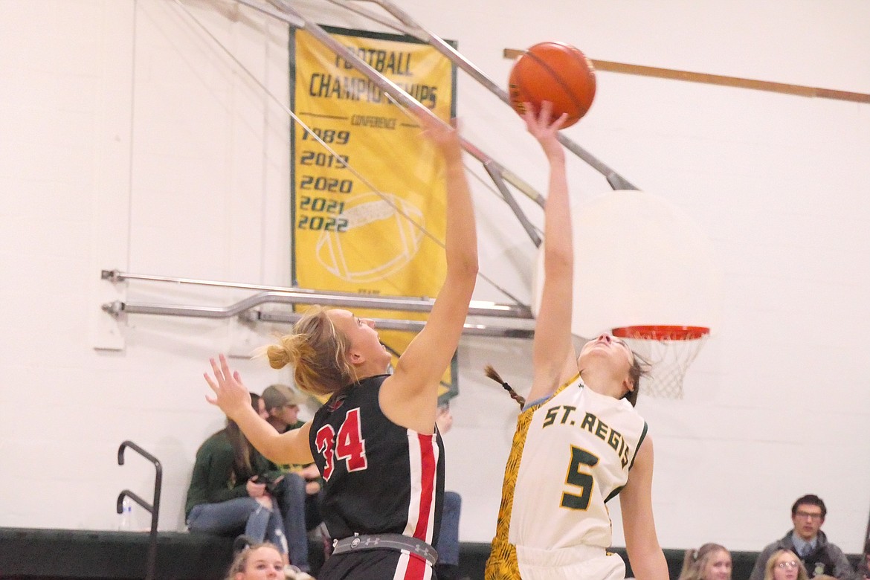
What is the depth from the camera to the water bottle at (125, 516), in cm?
1170.3
